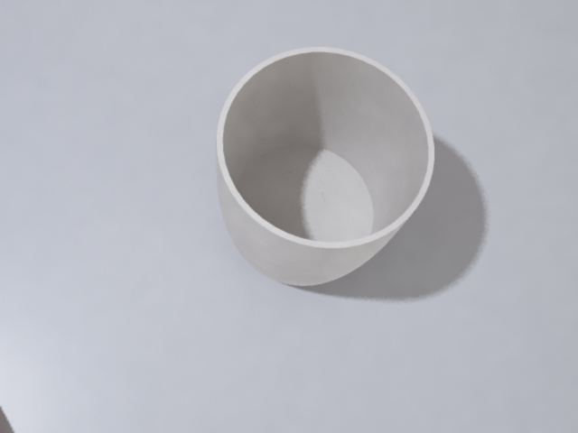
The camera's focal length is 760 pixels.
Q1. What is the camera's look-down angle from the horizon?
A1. 70 degrees

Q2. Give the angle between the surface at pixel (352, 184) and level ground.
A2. 0 degrees

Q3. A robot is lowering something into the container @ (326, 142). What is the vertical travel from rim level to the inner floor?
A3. 10.5 centimeters

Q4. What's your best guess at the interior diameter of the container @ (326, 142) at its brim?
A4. 10.7 centimeters

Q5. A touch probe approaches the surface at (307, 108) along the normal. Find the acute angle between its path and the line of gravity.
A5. 85 degrees

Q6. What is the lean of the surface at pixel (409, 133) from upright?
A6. 1 degree

